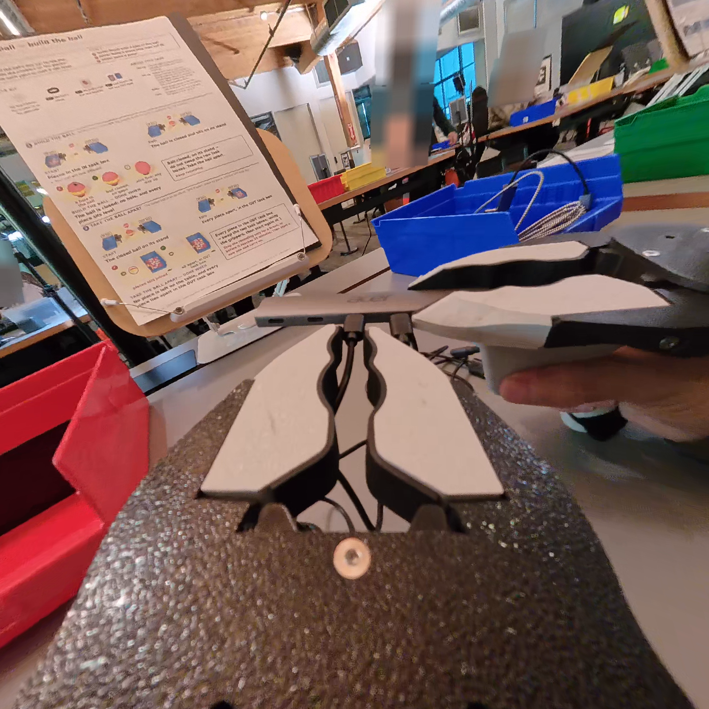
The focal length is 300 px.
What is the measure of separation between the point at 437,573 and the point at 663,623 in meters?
0.157

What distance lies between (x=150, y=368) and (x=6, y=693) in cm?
46.3

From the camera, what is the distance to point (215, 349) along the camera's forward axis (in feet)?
1.736

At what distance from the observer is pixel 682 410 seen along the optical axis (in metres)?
0.133

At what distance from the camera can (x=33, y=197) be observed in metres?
3.892

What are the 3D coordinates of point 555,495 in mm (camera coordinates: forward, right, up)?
(62, 42, -30)

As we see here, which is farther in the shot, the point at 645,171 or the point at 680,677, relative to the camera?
the point at 645,171

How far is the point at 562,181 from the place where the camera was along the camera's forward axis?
0.438 m

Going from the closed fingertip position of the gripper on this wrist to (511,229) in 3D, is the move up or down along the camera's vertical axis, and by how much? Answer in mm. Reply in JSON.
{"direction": "up", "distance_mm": 126}

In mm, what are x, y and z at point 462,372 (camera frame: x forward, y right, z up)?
(286, 104, -18)

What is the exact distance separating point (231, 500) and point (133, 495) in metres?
0.021

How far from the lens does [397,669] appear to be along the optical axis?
38 mm

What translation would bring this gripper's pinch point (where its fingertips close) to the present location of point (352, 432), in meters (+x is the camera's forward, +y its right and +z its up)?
(0.123, -0.001, -0.081)

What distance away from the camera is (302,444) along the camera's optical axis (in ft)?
0.239

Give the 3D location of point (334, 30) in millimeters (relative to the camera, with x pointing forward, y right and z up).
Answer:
(4400, -298, 4798)

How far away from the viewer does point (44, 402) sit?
376mm

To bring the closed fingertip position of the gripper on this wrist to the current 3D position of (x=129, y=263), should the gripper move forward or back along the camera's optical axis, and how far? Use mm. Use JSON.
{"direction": "forward", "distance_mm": 252}

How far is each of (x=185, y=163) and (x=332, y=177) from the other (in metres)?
1.562

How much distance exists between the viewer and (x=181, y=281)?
1.346 ft

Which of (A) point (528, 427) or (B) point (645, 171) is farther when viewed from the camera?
(B) point (645, 171)

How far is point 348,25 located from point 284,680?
6.628 metres

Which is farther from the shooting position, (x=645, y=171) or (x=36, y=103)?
(x=645, y=171)

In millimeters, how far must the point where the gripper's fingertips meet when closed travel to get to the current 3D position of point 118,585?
113

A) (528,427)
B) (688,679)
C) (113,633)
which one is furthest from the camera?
(528,427)

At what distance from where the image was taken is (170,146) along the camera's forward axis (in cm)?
43.3

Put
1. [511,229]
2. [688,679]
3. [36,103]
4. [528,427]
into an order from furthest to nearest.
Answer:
1. [36,103]
2. [511,229]
3. [528,427]
4. [688,679]

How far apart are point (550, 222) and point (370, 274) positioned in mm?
322
